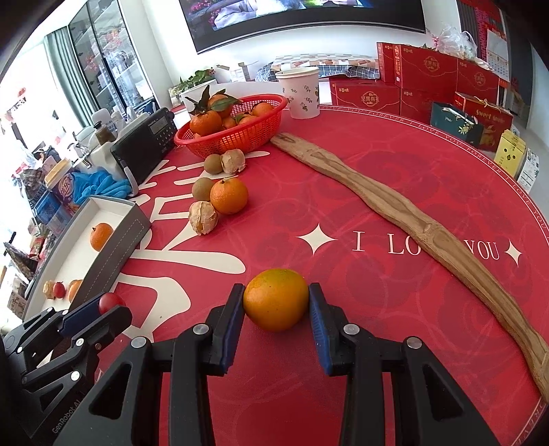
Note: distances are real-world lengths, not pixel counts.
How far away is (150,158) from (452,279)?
43.8 centimetres

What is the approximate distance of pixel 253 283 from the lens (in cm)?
11.0

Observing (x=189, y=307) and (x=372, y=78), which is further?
(x=372, y=78)

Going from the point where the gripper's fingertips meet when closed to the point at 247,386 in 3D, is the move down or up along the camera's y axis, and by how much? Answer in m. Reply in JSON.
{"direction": "down", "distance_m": 0.052}

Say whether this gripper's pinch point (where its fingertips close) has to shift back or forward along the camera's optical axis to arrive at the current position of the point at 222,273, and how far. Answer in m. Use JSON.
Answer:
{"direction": "forward", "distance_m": 0.027}

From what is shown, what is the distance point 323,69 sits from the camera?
1.048 m

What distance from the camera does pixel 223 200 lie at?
175 millimetres

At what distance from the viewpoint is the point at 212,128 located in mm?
250

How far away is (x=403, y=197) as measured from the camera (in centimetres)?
15.3

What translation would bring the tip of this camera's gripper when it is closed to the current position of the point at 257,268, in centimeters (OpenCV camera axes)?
(-1.5, -1.2, 2.3)

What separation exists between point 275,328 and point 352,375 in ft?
0.182

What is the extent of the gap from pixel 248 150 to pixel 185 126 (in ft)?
0.435

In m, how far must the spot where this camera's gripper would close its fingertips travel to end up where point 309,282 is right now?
0.022

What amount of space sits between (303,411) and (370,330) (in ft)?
0.201

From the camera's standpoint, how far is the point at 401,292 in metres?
0.116

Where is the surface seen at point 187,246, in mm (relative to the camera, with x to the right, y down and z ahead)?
(-82, 11, 183)

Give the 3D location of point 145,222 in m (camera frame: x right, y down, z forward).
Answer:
(-0.149, -0.014, 0.209)

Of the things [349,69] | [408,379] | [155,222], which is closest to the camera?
[408,379]

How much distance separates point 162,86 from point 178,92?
204 millimetres

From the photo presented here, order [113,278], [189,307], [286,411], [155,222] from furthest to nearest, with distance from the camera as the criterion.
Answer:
[155,222], [113,278], [189,307], [286,411]

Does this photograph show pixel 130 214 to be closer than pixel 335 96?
Yes

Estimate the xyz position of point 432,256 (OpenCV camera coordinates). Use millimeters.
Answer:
(111, 15, 121)

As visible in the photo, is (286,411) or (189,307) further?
(189,307)

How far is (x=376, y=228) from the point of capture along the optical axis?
5.94 inches

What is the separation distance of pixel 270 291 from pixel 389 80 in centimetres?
146.3

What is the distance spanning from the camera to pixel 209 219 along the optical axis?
176 millimetres

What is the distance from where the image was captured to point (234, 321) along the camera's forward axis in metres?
0.088
